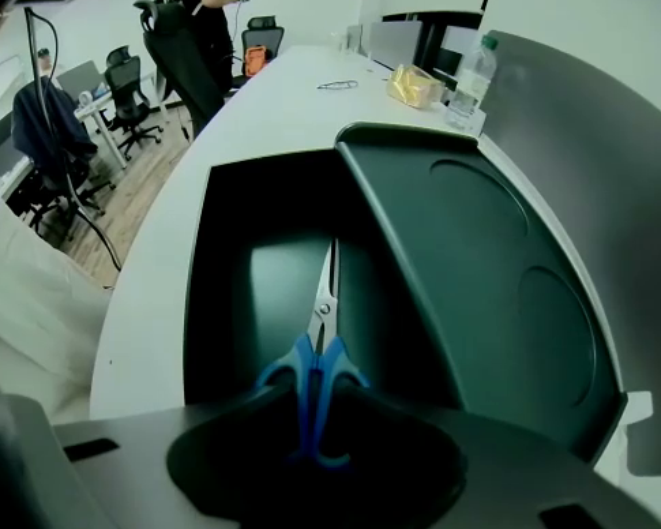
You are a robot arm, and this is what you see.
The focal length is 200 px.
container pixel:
(226, 244)
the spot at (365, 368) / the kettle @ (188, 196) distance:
Not found.
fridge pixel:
Can't see any fridge.
